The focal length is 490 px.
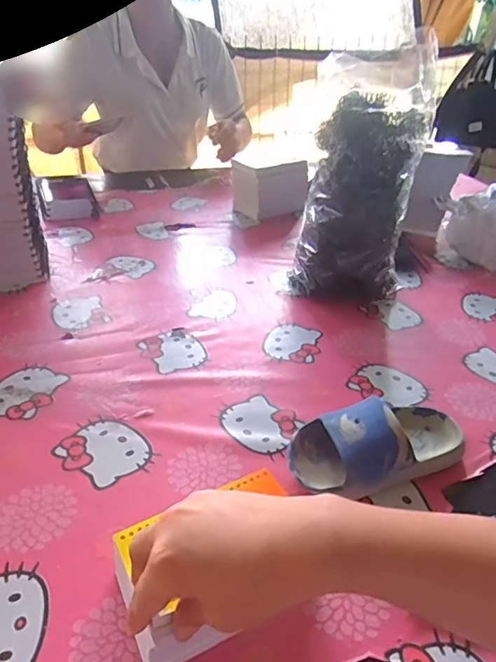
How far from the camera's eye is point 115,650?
327mm

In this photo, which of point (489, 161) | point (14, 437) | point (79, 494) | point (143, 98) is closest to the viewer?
point (79, 494)

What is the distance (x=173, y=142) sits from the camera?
131.4 centimetres

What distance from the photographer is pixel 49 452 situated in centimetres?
46.2

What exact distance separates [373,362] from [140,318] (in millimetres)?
311

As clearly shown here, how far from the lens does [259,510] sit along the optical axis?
0.847 feet

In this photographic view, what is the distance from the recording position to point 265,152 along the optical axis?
76.08 inches

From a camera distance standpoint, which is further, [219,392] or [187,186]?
[187,186]

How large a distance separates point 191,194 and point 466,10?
6.746 feet

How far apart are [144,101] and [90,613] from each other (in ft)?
3.92

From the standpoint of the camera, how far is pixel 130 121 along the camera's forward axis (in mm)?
1271

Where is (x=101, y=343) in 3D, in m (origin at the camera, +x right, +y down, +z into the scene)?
(-0.181, 0.016, 0.605)

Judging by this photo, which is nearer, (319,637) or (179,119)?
(319,637)

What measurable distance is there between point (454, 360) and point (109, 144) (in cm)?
109.5

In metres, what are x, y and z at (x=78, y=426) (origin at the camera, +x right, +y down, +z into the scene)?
(-0.170, 0.096, 0.493)

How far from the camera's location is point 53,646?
326 millimetres

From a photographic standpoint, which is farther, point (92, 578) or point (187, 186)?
point (187, 186)

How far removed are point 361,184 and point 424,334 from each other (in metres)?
0.22

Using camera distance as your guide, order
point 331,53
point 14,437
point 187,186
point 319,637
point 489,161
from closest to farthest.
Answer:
1. point 319,637
2. point 14,437
3. point 187,186
4. point 331,53
5. point 489,161

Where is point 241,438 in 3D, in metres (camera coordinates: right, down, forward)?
(-0.007, 0.107, 0.489)

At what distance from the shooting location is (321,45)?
70.44 inches

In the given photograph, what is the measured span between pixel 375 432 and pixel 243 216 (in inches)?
25.62

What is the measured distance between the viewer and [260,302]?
715mm
